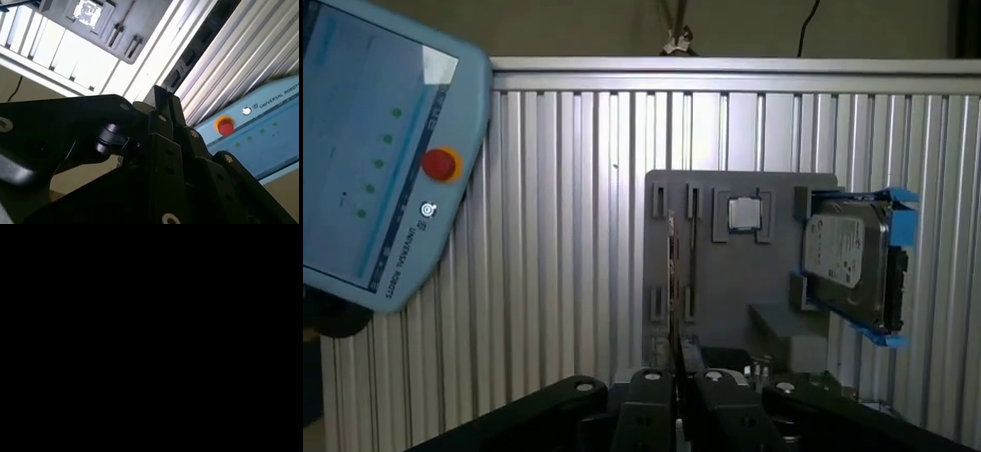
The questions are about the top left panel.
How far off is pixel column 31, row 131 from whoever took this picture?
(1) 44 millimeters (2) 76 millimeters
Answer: (2)
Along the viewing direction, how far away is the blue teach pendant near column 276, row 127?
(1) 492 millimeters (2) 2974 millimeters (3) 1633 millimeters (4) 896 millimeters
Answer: (1)
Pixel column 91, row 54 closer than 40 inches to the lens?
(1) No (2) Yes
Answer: (2)
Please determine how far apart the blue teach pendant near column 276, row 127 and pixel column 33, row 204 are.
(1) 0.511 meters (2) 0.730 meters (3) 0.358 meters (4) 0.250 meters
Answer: (1)
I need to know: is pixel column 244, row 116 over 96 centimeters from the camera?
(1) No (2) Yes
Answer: (1)
